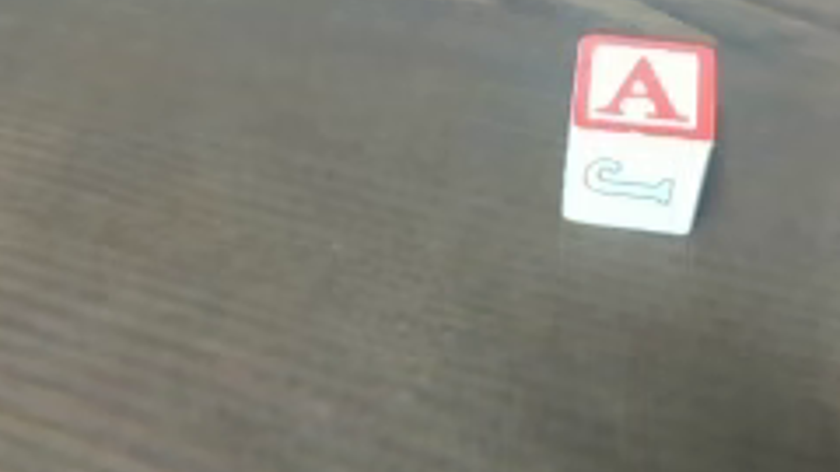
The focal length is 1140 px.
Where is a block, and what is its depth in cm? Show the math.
Pixel: (642, 103)
Edge pixels: (632, 229), (651, 41)
Span in the image = √((651 - 632)² + (229 - 41)²) = 189 px
Actual span ≈ 4.1 cm
Depth = focal length × actual span / span in the image = 1140 × 4.1 / 189 = 24.7 cm
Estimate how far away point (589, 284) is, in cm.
25.2
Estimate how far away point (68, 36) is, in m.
0.30
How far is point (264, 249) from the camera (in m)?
0.26
